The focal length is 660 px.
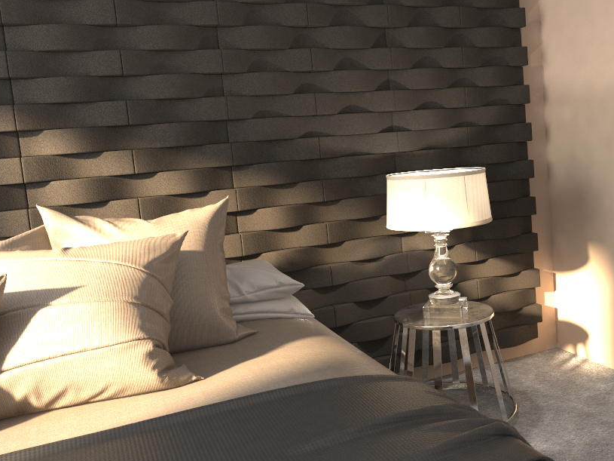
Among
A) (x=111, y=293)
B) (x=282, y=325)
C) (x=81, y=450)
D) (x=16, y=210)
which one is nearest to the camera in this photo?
(x=81, y=450)

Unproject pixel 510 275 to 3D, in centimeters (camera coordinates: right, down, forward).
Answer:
(110, 24, 348)

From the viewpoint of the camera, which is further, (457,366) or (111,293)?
(457,366)

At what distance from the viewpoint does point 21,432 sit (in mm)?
1715

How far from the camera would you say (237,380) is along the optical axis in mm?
1886

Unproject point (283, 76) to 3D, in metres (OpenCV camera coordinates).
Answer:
(-0.10, -0.69, 2.98)

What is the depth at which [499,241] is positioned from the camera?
3.44m

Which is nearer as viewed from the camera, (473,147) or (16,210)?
(16,210)

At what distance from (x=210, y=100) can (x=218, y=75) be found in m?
0.12

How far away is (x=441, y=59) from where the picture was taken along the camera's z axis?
3.23 m

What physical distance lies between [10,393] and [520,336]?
2554 millimetres

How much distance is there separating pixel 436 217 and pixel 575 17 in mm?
1437

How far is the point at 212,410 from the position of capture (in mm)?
1623

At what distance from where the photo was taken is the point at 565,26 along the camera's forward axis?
3.28 meters

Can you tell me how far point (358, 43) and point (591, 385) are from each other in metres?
1.98

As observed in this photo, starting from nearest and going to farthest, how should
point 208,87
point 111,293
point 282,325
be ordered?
point 111,293, point 282,325, point 208,87

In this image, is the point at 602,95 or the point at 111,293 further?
the point at 602,95

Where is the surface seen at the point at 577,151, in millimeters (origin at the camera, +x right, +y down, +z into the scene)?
(1408, -413, 3306)

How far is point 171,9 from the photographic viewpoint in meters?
2.85

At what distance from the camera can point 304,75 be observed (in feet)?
10.0

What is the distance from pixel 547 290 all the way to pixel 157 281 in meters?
2.42

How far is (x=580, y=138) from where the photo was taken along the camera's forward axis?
3271 mm

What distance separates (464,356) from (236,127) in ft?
4.57
